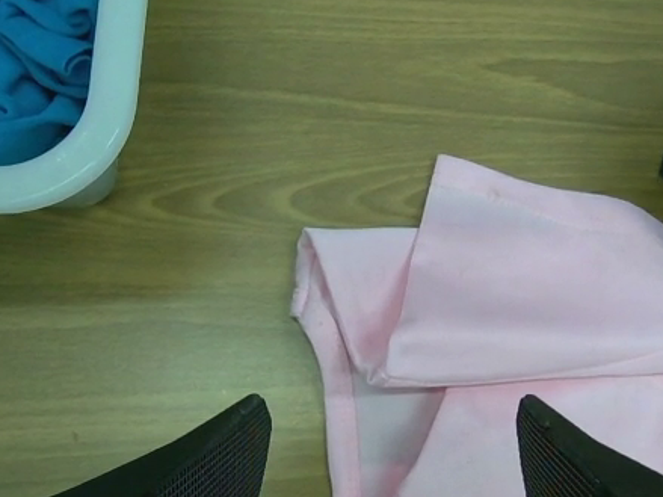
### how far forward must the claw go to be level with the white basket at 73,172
6.4 centimetres.

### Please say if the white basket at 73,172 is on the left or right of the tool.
Left.

